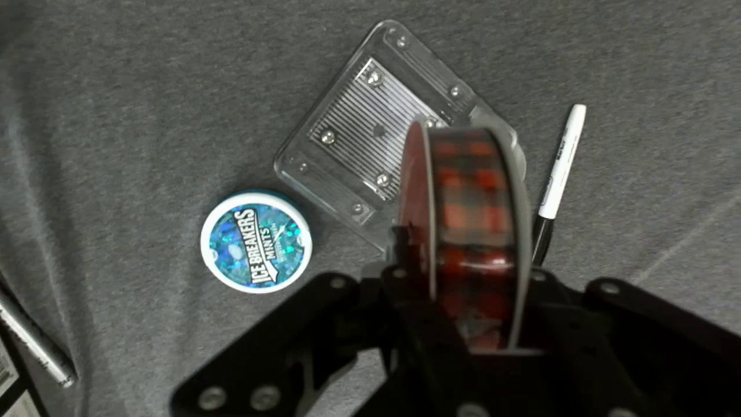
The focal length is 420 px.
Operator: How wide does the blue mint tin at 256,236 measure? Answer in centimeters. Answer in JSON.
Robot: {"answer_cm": 7.6}
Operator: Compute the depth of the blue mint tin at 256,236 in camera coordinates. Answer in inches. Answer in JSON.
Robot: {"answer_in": 11.8}
